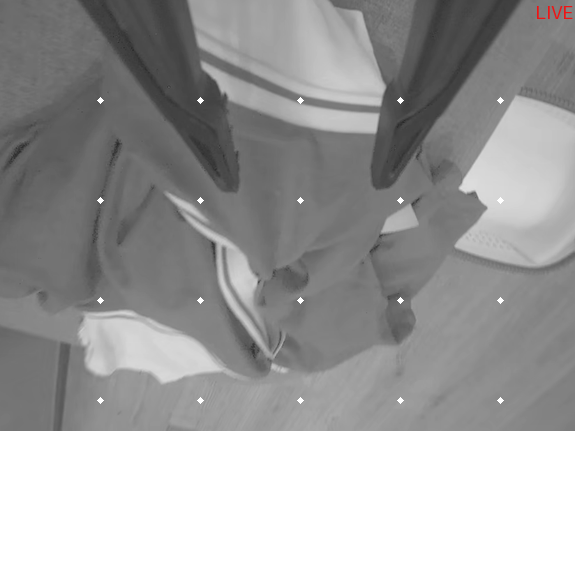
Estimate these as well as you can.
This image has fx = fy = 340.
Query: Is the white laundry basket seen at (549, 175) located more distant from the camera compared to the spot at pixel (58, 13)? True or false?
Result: True
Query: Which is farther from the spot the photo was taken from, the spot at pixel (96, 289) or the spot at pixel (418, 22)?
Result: The spot at pixel (96, 289)
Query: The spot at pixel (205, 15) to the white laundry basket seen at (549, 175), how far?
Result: 58.9 cm
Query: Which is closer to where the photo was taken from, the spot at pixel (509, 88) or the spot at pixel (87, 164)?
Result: The spot at pixel (87, 164)
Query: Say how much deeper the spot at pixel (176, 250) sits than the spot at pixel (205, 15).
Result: 7.1 cm
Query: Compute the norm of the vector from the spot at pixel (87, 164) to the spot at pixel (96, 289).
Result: 7.8 cm
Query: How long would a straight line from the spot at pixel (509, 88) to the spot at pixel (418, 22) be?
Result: 18.0 cm
